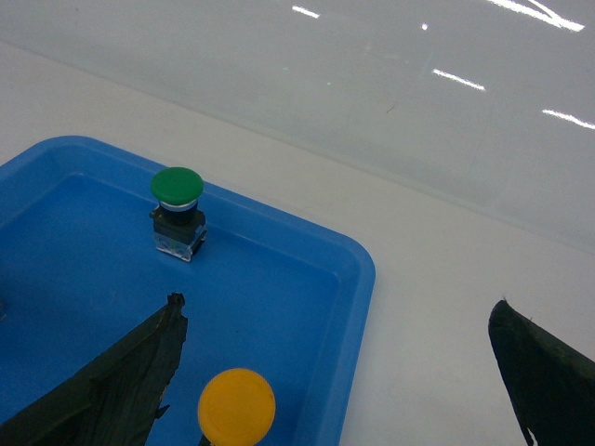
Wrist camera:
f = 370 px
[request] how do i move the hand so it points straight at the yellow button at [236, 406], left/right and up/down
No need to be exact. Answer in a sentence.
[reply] Go 43 millimetres left and 96 millimetres down.
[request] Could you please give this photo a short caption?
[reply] Round-topped objects in a blue tray
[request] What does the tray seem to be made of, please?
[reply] The tray seems to be made of plastic.
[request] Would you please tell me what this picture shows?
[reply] A blue tray on a pale surface holds an object with a round green top and another with a round orange top, with dark gripper fingers at the edges of the view.
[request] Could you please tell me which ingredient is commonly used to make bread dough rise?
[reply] Yeast
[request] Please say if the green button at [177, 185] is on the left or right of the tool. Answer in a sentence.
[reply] It's left for the green button at [177, 185].
